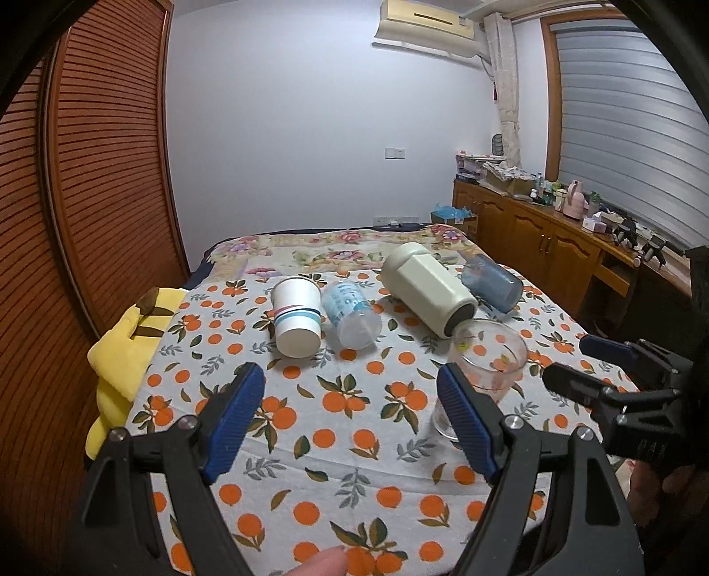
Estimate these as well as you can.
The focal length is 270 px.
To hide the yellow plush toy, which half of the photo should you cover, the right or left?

Left.

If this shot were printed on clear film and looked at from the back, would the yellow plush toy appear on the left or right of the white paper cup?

Right.

